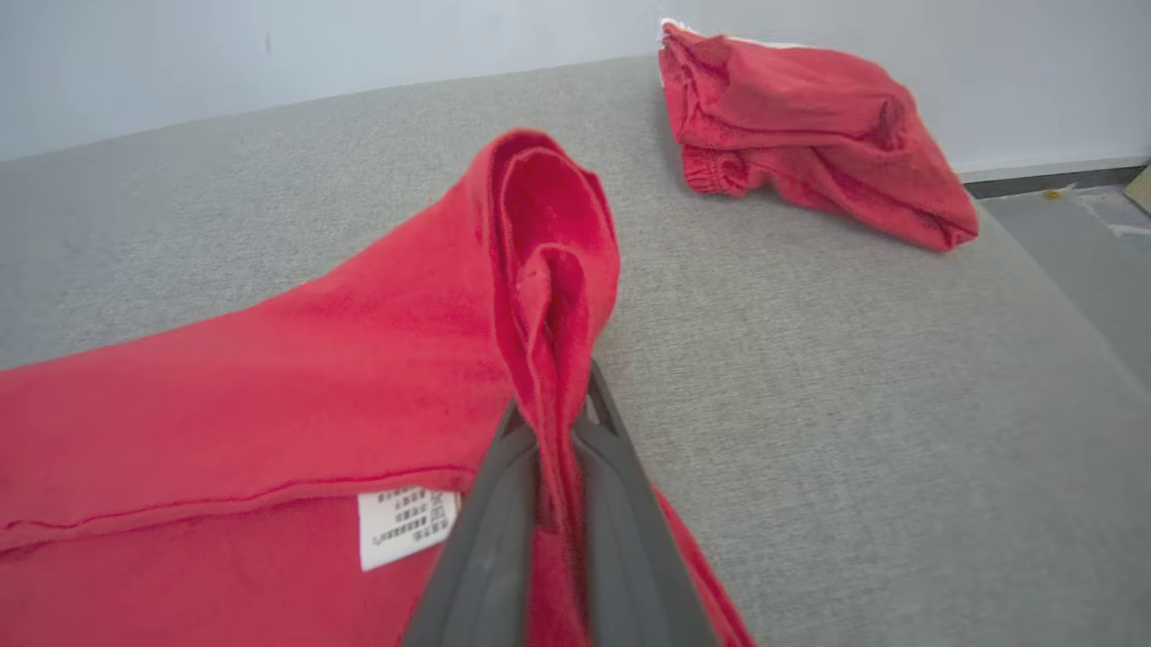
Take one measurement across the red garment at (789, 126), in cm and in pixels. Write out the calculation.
Real size ≈ 12.8 cm
Endpoints: (666, 96), (949, 166)
Apparent size = √((949 − 666)² + (166 − 96)²) = 292 px
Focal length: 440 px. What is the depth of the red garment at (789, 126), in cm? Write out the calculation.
Depth = focal length × real size ÷ apparent size = 440 × 12.8 ÷ 292 = 19.3 cm
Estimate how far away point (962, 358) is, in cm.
17.1
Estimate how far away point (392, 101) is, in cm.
30.9
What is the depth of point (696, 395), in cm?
16.4
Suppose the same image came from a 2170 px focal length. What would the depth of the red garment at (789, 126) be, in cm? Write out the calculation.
Depth = focal length × real size ÷ apparent size = 2170 × 12.8 ÷ 292 = 95.1 cm
